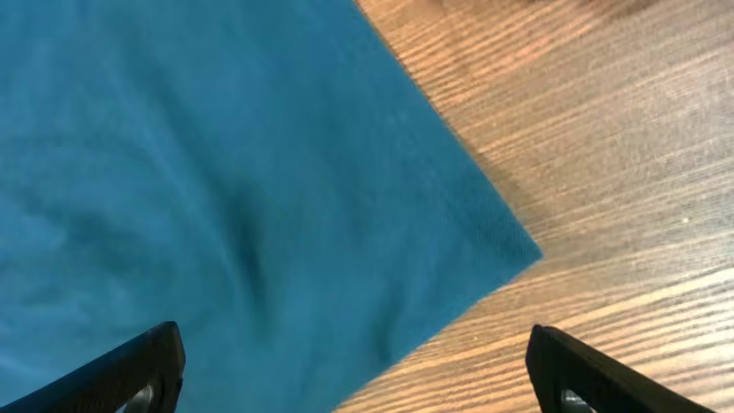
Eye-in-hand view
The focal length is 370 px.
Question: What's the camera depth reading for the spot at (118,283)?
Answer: The camera is 25.3 centimetres from the spot at (118,283).

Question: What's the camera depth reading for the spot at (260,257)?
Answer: The camera is 22.1 centimetres from the spot at (260,257).

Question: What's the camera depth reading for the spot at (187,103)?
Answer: The camera is 22.4 centimetres from the spot at (187,103).

